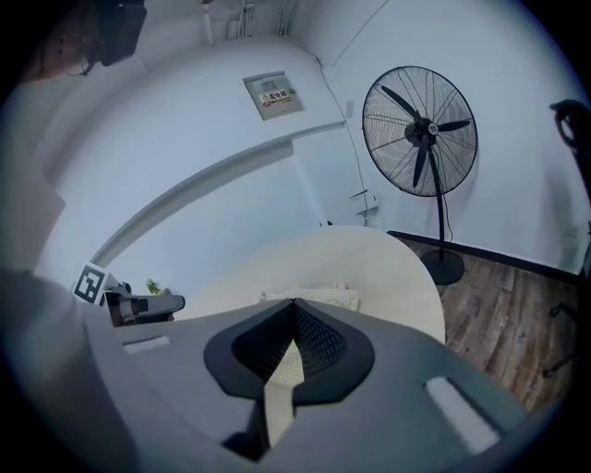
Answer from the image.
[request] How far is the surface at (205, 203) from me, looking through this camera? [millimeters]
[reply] Approximately 1066 mm.
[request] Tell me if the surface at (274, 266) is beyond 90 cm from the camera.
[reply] Nope.
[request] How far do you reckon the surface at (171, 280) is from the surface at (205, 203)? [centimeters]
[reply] approx 82.8 cm
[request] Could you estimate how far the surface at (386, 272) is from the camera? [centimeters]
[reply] The camera is 27.1 cm from the surface at (386, 272).
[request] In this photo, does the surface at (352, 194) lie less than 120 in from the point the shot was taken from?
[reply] Yep.
